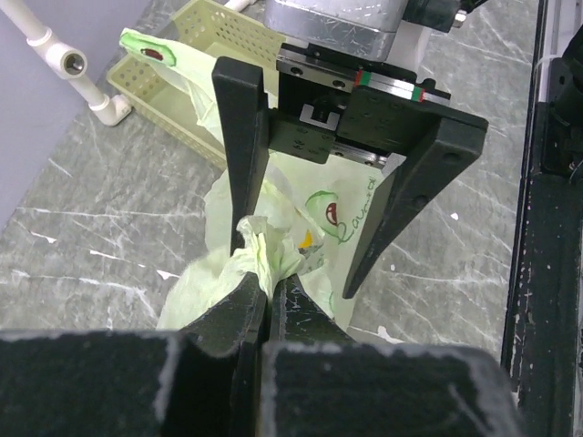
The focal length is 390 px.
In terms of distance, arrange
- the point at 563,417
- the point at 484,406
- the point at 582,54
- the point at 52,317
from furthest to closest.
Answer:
the point at 52,317, the point at 582,54, the point at 563,417, the point at 484,406

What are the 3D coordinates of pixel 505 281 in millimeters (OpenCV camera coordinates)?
(252, 75, 459)

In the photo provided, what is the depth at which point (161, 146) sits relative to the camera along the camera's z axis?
0.620 m

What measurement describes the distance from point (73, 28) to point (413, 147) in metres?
0.673

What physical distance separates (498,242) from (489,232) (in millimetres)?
16

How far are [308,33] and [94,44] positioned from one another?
71.2 cm

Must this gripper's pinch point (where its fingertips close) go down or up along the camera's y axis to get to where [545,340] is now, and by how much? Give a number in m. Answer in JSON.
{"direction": "down", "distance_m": 0.115}

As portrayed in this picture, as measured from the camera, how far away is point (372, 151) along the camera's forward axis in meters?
0.246

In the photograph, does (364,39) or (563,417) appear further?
(563,417)

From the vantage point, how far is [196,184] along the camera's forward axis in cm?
58.1

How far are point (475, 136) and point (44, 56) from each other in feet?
1.829

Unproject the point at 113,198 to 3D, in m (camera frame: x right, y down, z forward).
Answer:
(-0.268, -0.031, 0.591)

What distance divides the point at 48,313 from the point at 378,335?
433mm

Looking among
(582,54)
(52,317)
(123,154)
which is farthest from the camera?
(123,154)

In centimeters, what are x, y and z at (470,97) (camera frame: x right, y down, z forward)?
(26.4, -17.8, 57.7)

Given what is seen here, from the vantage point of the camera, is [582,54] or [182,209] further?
[182,209]

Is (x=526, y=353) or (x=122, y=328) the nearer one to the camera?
(x=526, y=353)

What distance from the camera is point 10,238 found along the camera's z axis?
23.03 inches

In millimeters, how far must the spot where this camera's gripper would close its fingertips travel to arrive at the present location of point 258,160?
73

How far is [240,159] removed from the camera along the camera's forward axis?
20.1 cm

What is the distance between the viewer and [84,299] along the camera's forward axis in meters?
0.526

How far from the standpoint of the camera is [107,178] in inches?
23.94

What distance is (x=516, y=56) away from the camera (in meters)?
0.597

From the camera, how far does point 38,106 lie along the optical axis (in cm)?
61.4

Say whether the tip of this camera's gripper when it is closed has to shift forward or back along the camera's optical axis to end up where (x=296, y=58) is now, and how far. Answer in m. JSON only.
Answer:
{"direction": "forward", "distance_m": 0.025}

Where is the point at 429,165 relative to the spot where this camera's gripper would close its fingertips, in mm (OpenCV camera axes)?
(68, -43, 29)

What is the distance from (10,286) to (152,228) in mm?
216
